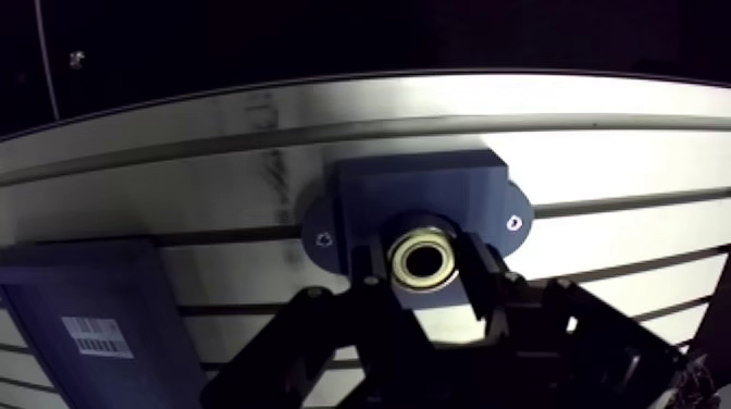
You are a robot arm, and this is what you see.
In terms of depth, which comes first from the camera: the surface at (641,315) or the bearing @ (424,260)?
the bearing @ (424,260)
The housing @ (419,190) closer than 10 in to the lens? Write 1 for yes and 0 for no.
1
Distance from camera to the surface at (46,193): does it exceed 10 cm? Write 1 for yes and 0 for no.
1
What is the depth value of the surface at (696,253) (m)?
0.232 m
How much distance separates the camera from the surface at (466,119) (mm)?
193 mm
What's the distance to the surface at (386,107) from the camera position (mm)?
186 mm
